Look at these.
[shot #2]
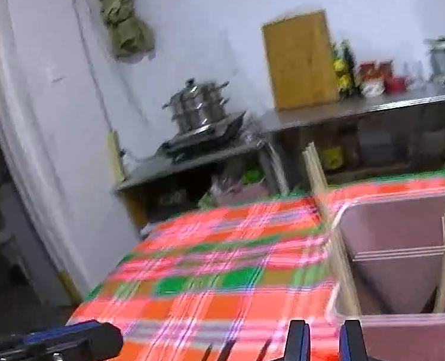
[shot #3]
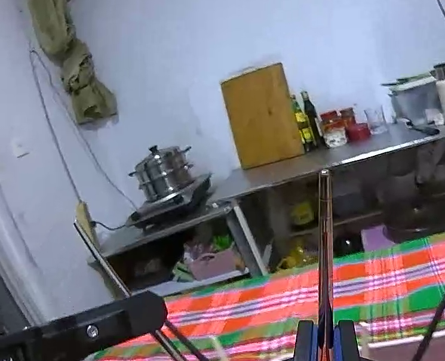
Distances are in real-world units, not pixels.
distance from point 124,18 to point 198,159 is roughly 0.87 meters
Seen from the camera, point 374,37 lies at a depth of 1.48 meters.
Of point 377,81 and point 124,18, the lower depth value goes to point 377,81.
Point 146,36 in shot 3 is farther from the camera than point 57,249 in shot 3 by 0.32 meters.
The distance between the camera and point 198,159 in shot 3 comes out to 1.85 meters.
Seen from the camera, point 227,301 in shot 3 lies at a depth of 0.65 meters.
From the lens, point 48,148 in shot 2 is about 1.36 meters away.
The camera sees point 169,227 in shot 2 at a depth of 0.79 meters.
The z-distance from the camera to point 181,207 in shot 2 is 1.68 meters.
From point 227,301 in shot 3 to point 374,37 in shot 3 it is 1.37 meters.
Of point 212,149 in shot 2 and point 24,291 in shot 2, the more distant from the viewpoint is point 24,291 in shot 2.
